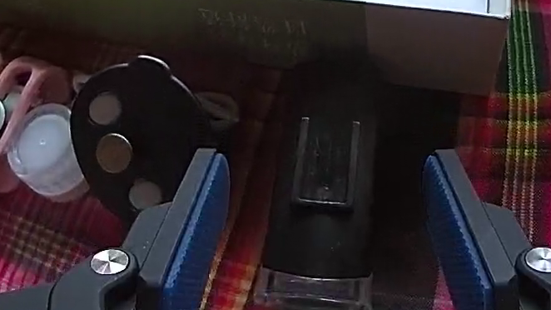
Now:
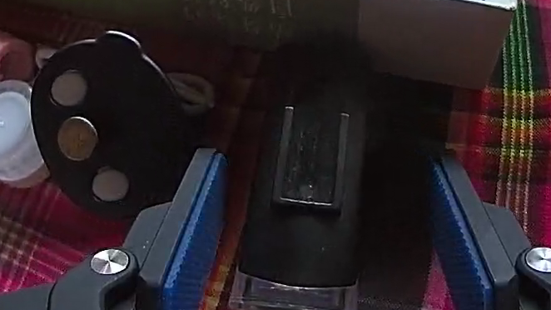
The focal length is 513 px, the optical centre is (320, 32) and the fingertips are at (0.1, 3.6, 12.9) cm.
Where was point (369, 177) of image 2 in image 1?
[380, 178]
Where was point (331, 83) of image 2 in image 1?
[345, 95]
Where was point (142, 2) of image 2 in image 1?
[168, 28]
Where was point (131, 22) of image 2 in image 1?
[159, 47]
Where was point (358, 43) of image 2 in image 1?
[368, 57]
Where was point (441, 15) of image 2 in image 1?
[444, 28]
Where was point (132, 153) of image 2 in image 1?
[163, 166]
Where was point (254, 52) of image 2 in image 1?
[274, 70]
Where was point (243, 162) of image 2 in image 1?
[265, 169]
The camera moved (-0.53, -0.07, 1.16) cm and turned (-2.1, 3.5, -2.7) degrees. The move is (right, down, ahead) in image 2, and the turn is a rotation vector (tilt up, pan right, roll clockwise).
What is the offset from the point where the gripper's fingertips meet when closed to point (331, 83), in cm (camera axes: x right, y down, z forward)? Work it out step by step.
Match in image 1: (345, 95)
Lens distortion: small
Corrected for the turn = (345, 95) rotated by (2.1, -3.5, 2.7) degrees = (311, 76)
Parallax in x = 311 - 331 = -20 px
Pixels from centre = 311 - 320 = -9 px
Depth = (focal length * move right - pixels from centre * move ahead) / parallax = (513 * (-0.53) - (-9) * 1.16) / (-20) = (-271.89 - (-10.44)) / (-20) = -261.45 / (-20) = 13.1 cm
Right of the camera = (x - centre x) * depth / focal length = (331 - 320) * 13.1 / 513 = 0.3 cm
Down from the camera = (y - centre y) * depth / focal length = (83 - 32) * 13.1 / 513 = 1.3 cm
From the fingertips = (right, down, depth) - fingertips = (0.3, 1.3, 13.1) - (0.1, 3.6, 12.9) = (0.2, -2.3, 0.2) cm
Would closing now pinch that exact spot? no
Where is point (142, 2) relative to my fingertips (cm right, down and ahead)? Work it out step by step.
Match in image 1: (168, 28)
Lens distortion: small
Corrected for the turn = (168, 28) rotated by (2.1, -3.5, 2.7) degrees = (134, 1)
Parallax in x = 134 - 142 = -8 px, too small to triangulate
Estimated depth ≈ 14.5 cm
Right of the camera ≈ -5.2 cm
Down from the camera ≈ -0.9 cm
From the fingertips = (right, down, depth) - fingertips = (-5.2, -0.9, 14.5) - (0.1, 3.6, 12.9) = (-5.3, -4.5, 1.6) cm
Would closing now pinch that exact spot? no
